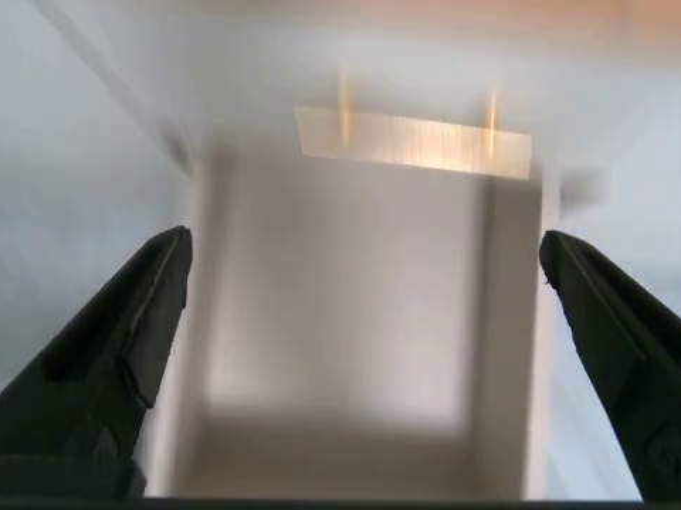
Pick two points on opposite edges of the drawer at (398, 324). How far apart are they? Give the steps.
Real size ≈ 34.3 cm
Edge pixels: (195, 317), (536, 330)
Size in the image = √((536 - 195)² + (330 - 317)²) = 341 px
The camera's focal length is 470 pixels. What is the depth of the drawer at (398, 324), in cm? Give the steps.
Distance = focal length · real size / size in the image = 470 · 34.3 / 341 = 47.3 cm
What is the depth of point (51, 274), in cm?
87.2
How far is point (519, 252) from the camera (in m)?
0.448
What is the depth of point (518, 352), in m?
0.437
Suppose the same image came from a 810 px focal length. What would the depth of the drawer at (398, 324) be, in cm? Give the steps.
Distance = focal length · real size / size in the image = 810 · 34.3 / 341 = 81.5 cm
